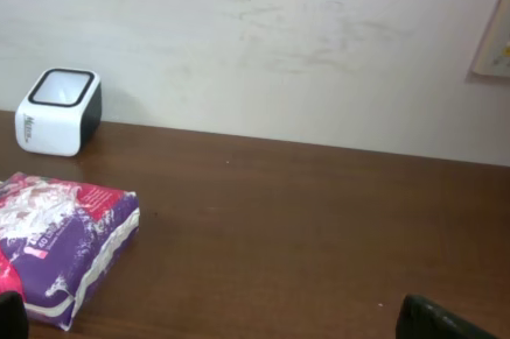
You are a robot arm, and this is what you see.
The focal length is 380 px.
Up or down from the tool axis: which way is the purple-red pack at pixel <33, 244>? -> It's down.
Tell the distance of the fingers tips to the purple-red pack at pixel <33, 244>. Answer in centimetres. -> Distance is 22.0cm.
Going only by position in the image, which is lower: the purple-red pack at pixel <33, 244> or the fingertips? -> The fingertips are lower in the image.
